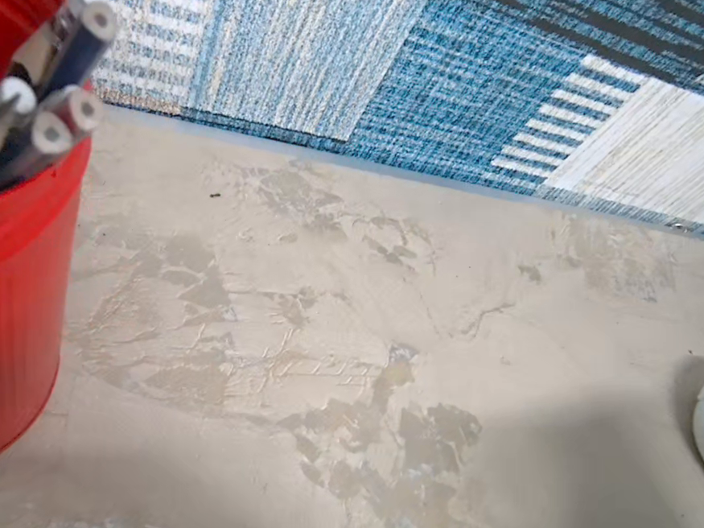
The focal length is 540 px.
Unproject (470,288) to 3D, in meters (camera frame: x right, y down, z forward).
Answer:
(0.082, 0.019, 0.408)

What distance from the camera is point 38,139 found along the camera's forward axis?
0.305 ft

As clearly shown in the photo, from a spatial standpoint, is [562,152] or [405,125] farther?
[562,152]

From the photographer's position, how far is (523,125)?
48.7 centimetres

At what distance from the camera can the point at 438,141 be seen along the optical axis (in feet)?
1.565

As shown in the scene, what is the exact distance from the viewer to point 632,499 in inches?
14.68

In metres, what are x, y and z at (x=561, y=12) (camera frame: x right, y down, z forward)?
(0.136, -0.155, 0.412)

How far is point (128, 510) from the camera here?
0.213 meters

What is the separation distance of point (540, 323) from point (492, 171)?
0.153 meters

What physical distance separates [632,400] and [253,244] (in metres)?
0.306

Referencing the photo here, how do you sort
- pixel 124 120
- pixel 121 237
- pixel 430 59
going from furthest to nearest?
pixel 430 59
pixel 124 120
pixel 121 237

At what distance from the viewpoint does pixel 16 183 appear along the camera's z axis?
0.350 ft

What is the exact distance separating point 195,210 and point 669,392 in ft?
1.273

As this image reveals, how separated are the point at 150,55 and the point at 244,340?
0.186 metres

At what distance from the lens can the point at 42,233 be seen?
0.407 ft

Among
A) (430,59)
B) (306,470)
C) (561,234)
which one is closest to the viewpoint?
(306,470)

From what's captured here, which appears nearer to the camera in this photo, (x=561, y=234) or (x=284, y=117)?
(x=284, y=117)

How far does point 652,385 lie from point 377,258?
0.802 ft

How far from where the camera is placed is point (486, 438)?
339mm

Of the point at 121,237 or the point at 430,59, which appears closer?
the point at 121,237

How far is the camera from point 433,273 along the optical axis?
1.308 feet

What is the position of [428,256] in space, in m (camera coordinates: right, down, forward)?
(0.051, -0.003, 0.406)

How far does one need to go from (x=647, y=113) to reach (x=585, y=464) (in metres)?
0.289
